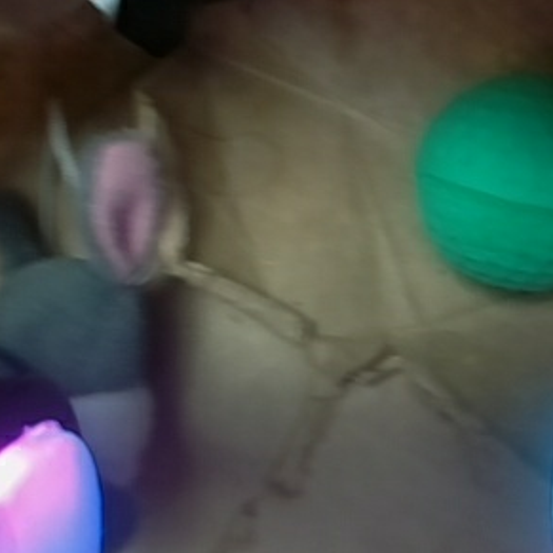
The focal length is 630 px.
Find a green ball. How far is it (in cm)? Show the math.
Position in the image: (523, 164)
Edge pixels: (526, 75), (526, 291)
Span in the image = 291 − 75 = 216 px
Actual span ≈ 4.0 cm
Distance = focal length × actual span / span in the image = 630 × 4.0 / 216 = 11.7 cm
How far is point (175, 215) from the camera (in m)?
0.109
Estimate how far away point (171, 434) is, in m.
0.120
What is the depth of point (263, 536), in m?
0.114
